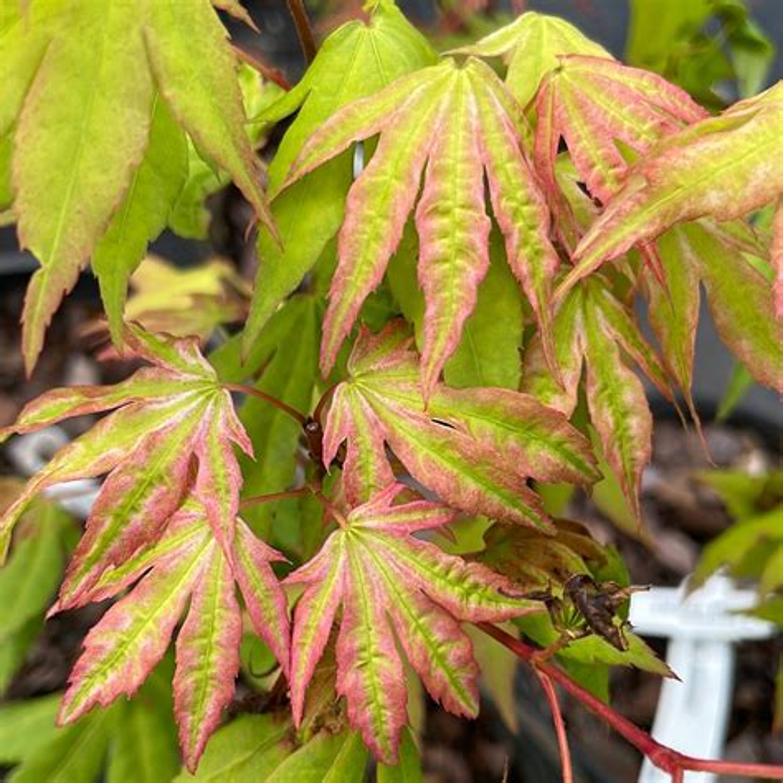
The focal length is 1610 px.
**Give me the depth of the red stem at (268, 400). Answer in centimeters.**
Depth: 31.6 centimeters.

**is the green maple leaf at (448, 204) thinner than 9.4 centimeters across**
Yes.

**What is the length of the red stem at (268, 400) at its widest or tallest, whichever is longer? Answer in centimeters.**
My estimate is 1.8 centimeters.

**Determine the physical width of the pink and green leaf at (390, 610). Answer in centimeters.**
Approximately 4.8 centimeters.

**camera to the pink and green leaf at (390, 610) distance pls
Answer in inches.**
Depth: 11.5 inches.

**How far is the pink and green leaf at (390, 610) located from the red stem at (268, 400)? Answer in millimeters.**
Close to 50 millimeters.

